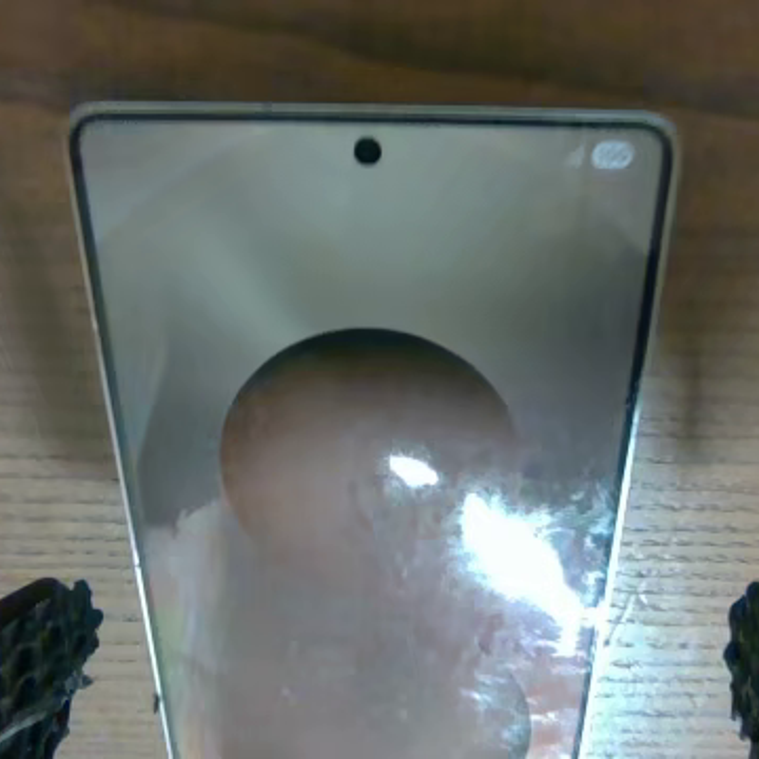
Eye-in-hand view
Where's the phone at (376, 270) relative to you, gripper frame, all three ways?
=> 0 cm left / 4 cm up / 2 cm forward
